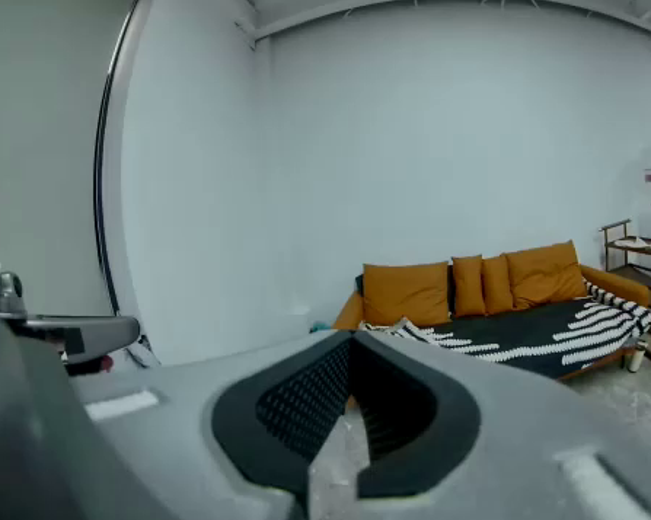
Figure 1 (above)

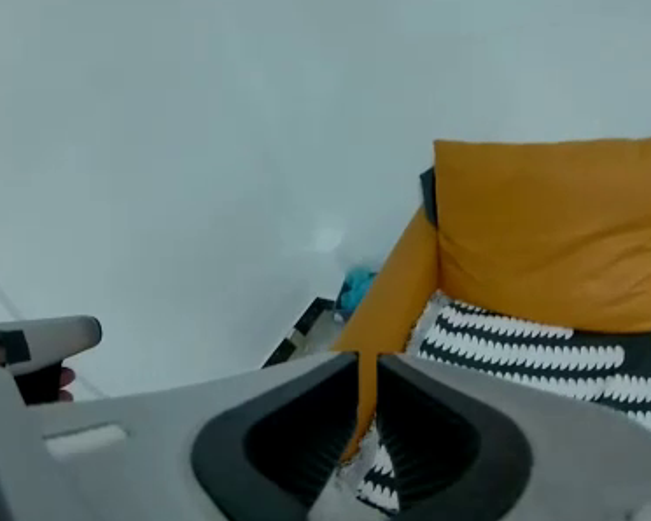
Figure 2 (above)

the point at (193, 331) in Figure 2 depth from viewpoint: 91 cm
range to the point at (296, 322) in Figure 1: 170 cm
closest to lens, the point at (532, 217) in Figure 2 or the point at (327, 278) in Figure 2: the point at (532, 217) in Figure 2
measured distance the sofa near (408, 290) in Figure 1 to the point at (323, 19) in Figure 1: 220 cm
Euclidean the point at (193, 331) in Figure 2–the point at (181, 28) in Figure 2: 108 cm
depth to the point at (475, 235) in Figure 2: 49 cm
